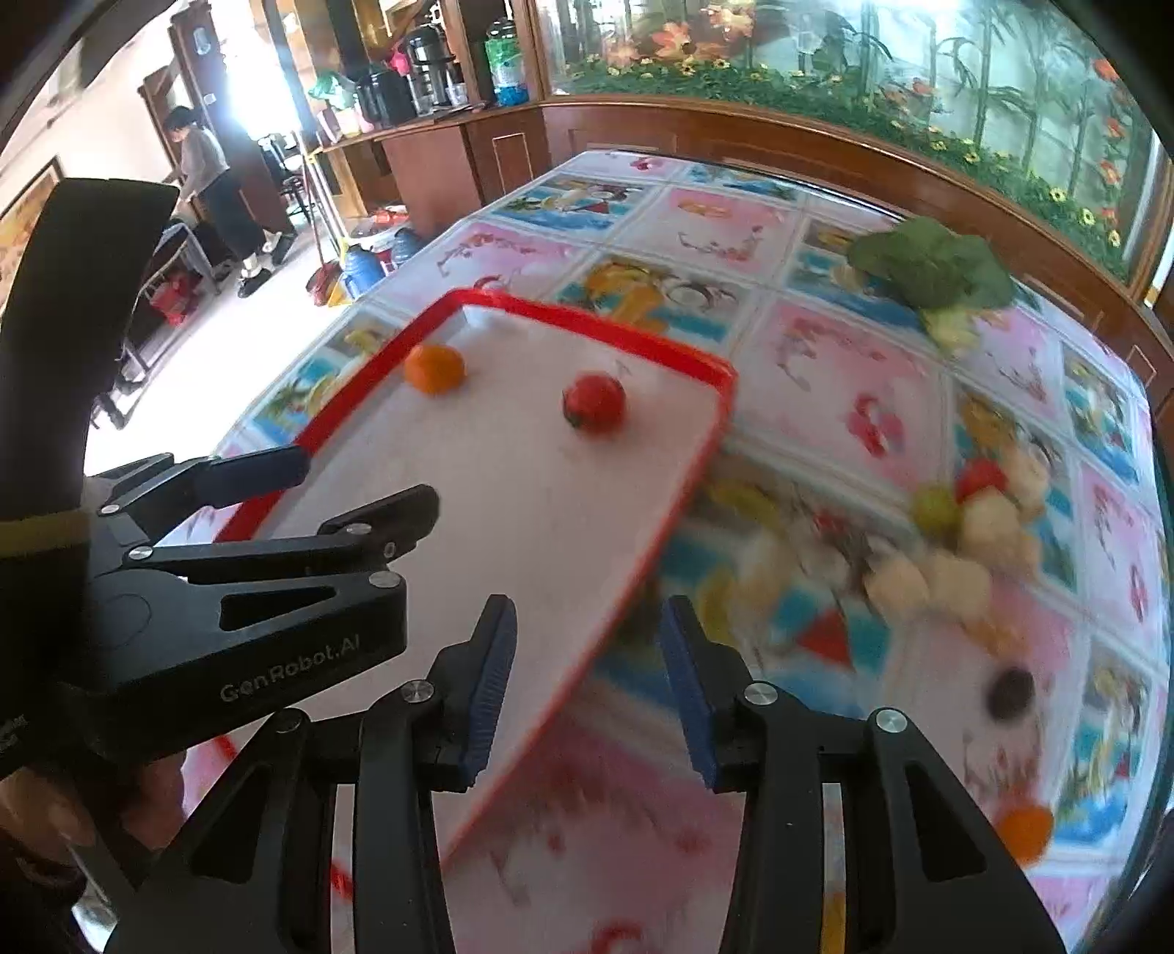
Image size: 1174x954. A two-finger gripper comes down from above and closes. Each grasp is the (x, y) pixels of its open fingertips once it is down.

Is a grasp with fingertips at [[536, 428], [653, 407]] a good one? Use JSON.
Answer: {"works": true}

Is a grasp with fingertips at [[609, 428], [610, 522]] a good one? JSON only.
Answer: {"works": false, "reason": "finger_hits_object"}

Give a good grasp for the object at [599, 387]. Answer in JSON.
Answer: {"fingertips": [[544, 426], [647, 414]]}

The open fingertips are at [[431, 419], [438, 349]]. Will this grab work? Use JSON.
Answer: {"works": true}

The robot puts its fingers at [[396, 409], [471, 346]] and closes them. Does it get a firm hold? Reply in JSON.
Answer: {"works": true}

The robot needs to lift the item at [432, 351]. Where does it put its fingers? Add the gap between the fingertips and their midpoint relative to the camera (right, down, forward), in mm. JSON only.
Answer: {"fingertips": [[394, 421], [472, 338]], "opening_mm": 75, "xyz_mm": [-90, -68, 257]}

